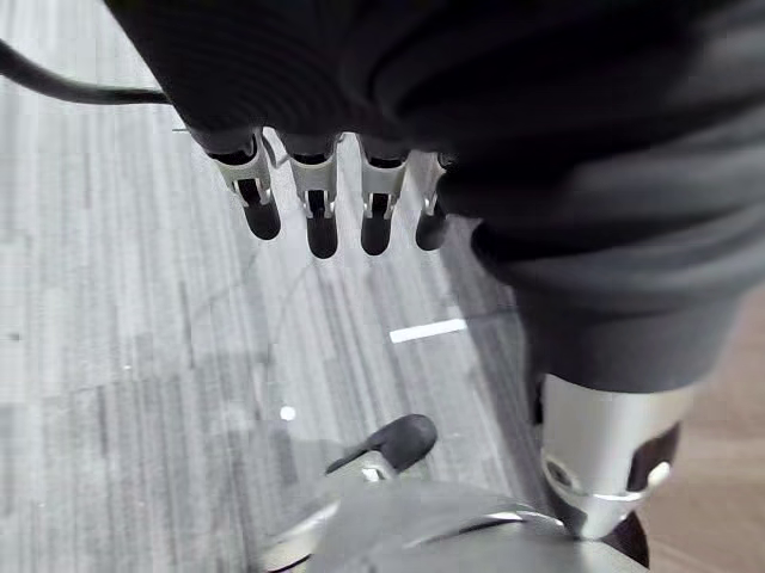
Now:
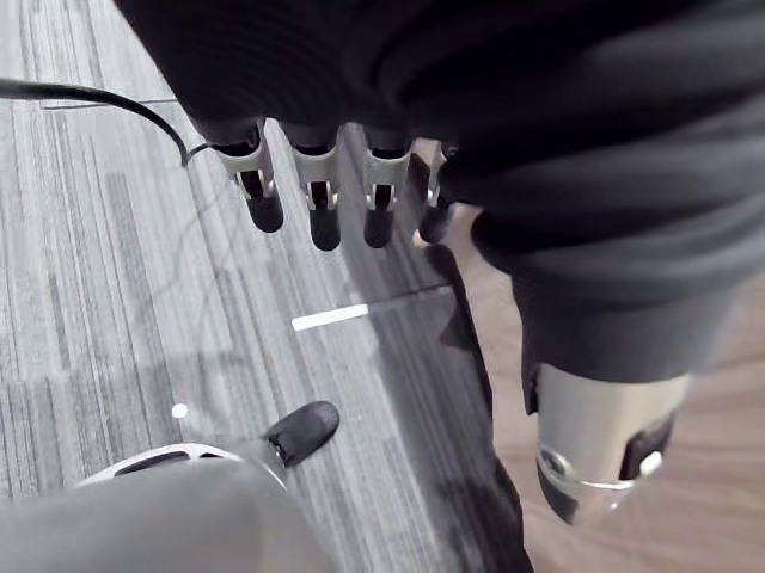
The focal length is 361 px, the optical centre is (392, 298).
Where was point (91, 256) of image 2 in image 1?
[215, 264]
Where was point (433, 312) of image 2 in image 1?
hidden
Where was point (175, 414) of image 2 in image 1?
[283, 416]
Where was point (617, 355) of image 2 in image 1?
on the gripper
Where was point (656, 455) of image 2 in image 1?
on the gripper
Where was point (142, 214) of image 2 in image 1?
hidden
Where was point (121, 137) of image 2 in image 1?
hidden
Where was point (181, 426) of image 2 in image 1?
[289, 428]
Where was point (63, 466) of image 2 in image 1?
[189, 456]
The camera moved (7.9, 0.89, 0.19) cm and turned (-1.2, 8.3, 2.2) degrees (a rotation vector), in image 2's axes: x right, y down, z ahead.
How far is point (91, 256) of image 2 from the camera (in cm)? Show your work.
Same point in image 1: (215, 264)
Lens distortion: small
Without the rotation = (215, 264) rotated by (1.2, -8.3, -2.2) degrees = (143, 261)
Parallax in x = 143 - 91 = 52 px
Pixels from centre = 143 - 392 = -249 px
Depth = (focal length * move right - pixels from centre * move ahead) / parallax = (361 * 7.9 - (-249) * 0.19) / 52 = (2851.9 - (-47.31)) / 52 = 2899.21 / 52 = 55.8 cm
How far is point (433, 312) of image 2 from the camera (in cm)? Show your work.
Same point in image 1: hidden, so can't triangulate
Estimated depth: about 66.8 cm
